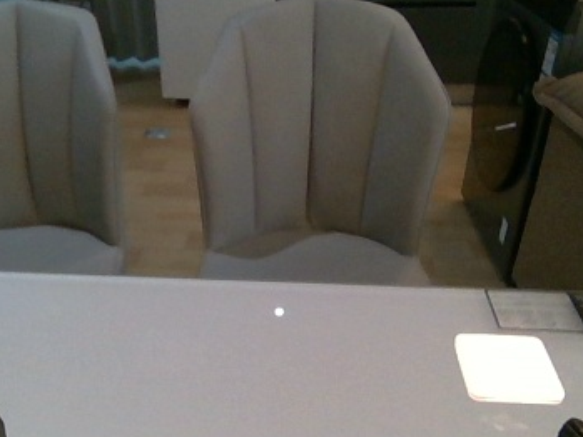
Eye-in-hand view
Say the depth of the spot at (x=410, y=165). Measure in inches. 45.8 in.
How far does the camera sit from the spot at (x=244, y=130) (inches)? 46.2 in.
Please report the distance between the lens and the spot at (x=89, y=24). Measure in inches. 45.4 in.
dist the spot at (x=528, y=334) to the small label at pixel (x=558, y=314) (inches)? 2.3 in.
